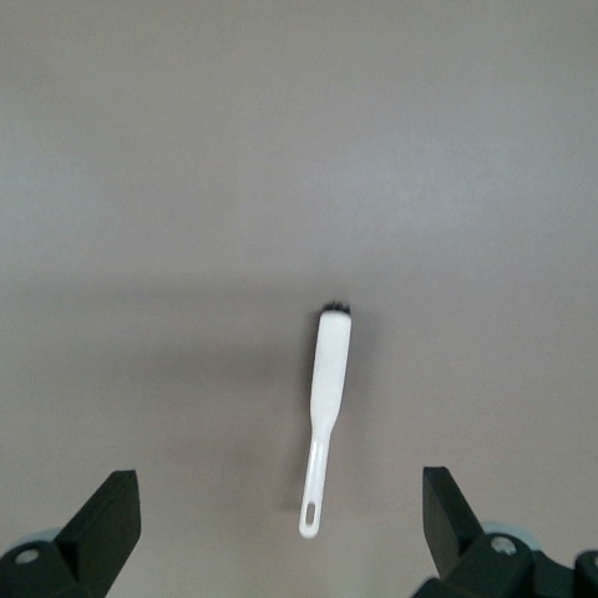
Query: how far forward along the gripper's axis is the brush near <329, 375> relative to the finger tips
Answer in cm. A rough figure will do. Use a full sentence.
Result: The fingertips would draw level with the brush near <329, 375> after a forward move of 43 centimetres.
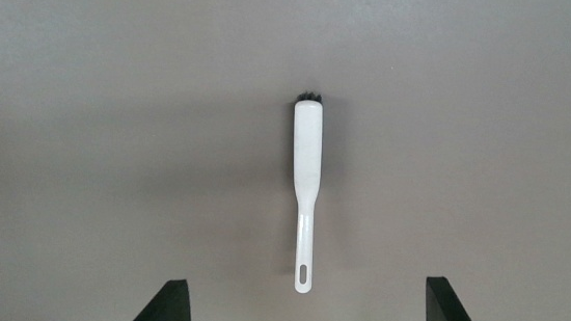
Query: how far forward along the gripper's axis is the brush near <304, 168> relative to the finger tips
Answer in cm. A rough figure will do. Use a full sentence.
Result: The fingertips would draw level with the brush near <304, 168> after a forward move of 41 centimetres.
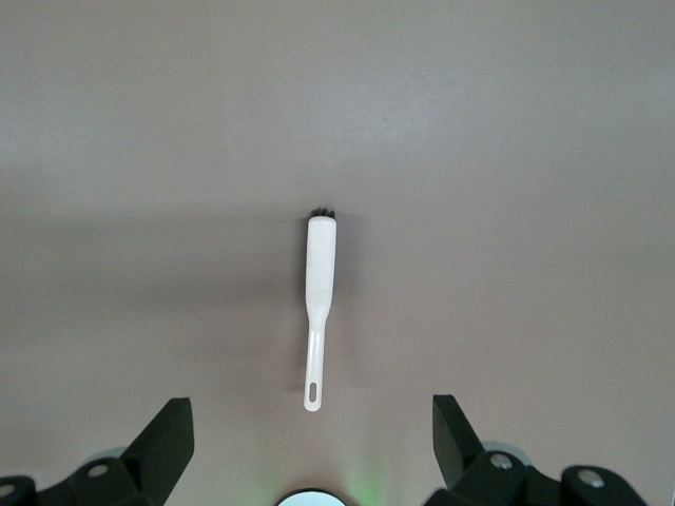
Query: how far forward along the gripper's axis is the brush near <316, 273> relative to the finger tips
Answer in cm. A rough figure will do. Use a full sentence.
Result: The fingertips would draw level with the brush near <316, 273> after a forward move of 41 centimetres.
